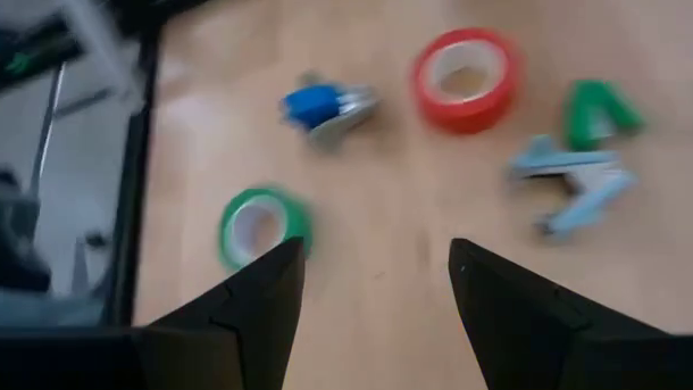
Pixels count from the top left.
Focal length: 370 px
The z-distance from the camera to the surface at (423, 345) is 20 cm.
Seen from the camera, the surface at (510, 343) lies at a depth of 7 cm.
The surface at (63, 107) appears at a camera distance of 41 cm.
